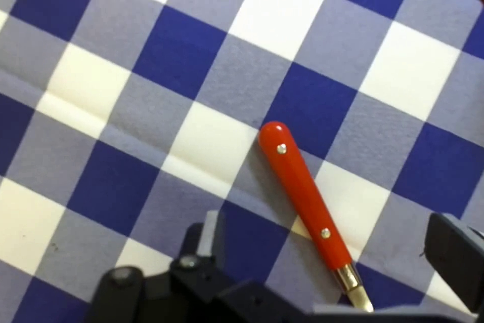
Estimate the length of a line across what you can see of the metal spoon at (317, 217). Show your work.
Actual size ≈ 1.5 cm
Endpoints: (303, 225), (329, 212)
Size in the image = sqrt((329 - 303)^2 + (225 - 212)^2) = 29 px
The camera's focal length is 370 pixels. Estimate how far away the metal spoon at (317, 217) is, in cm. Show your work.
Distance from the camera = focal length * actual size / size in the image = 370 * 1.5 / 29 = 19.1 cm
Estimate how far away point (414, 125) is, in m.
0.204
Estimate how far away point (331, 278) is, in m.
0.205
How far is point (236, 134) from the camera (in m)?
0.209
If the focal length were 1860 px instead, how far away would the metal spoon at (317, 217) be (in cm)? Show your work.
Distance from the camera = focal length * actual size / size in the image = 1860 * 1.5 / 29 = 96.2 cm
